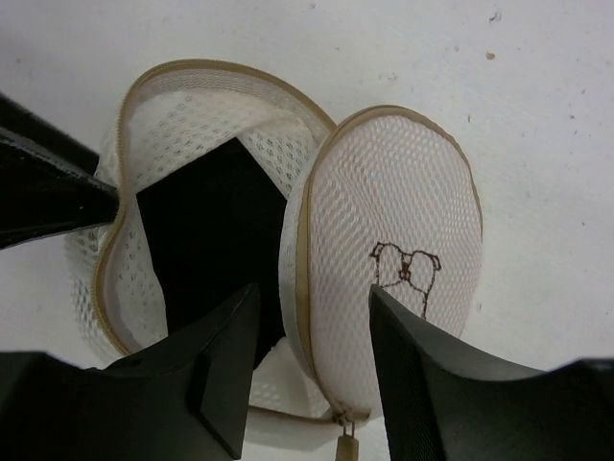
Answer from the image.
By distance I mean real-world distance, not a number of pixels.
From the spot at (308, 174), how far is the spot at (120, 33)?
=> 199 mm.
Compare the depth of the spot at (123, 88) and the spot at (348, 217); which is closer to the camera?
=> The spot at (348, 217).
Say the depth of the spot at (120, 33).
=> 252 mm.
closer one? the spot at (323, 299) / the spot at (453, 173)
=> The spot at (323, 299).
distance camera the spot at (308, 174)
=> 151 mm.
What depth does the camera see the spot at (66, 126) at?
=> 251 mm.
